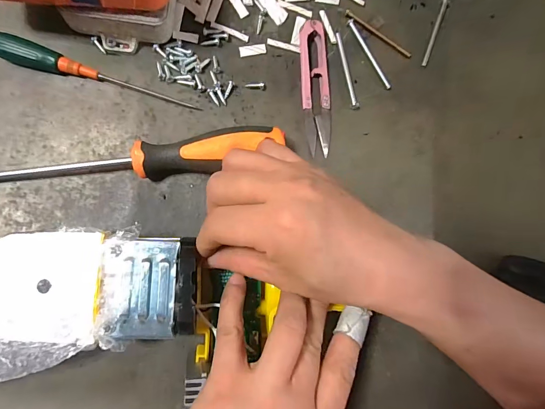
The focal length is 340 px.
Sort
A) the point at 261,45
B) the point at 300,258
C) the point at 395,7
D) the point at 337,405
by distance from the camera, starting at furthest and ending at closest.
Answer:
1. the point at 395,7
2. the point at 261,45
3. the point at 337,405
4. the point at 300,258

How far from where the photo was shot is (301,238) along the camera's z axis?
15.8 cm

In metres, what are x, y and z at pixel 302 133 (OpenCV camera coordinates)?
(0.022, -0.054, 0.256)

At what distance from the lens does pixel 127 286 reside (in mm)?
198

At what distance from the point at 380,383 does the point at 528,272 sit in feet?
0.453

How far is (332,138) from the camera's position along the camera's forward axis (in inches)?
10.33

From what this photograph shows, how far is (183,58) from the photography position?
0.795 feet

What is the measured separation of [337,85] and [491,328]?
7.34 inches

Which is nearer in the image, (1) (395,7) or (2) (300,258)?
(2) (300,258)

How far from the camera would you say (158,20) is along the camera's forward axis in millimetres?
217

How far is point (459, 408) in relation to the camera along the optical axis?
9.63 inches

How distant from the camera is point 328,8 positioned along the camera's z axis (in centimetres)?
27.1

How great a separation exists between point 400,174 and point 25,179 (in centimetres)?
27.5

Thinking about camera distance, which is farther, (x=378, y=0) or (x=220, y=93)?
(x=378, y=0)

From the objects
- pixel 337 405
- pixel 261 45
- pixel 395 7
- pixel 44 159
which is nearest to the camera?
pixel 337 405

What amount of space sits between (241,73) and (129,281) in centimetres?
17.0

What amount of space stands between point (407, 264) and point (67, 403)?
227 mm

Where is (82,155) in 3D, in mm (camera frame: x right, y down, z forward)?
(-136, -35, 229)

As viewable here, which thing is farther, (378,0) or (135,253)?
(378,0)

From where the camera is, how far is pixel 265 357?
17.9 centimetres

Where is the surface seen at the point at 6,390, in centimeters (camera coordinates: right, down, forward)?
(-16.8, 11.7, 20.2)

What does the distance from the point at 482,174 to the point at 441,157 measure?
3.6 centimetres

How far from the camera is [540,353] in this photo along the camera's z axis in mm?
180
